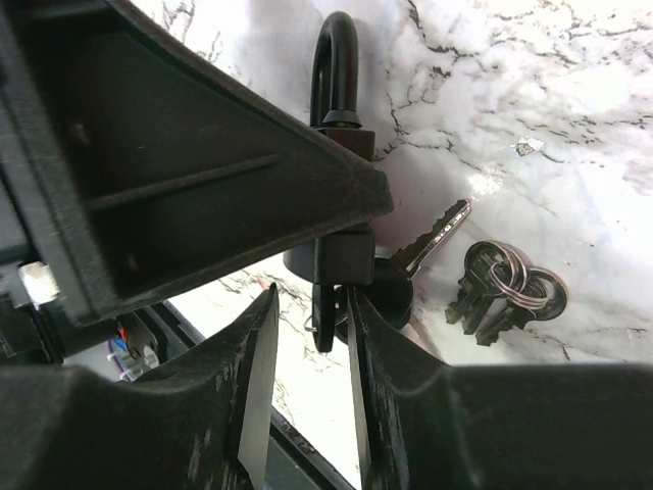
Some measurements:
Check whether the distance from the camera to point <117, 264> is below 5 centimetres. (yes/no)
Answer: No.
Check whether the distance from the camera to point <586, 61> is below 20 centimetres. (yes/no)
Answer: Yes.
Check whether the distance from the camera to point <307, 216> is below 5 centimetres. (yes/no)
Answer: No.
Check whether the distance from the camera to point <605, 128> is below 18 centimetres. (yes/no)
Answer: Yes.
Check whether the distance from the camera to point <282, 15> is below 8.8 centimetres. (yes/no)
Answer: No.
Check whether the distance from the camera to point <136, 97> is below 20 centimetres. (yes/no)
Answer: Yes.
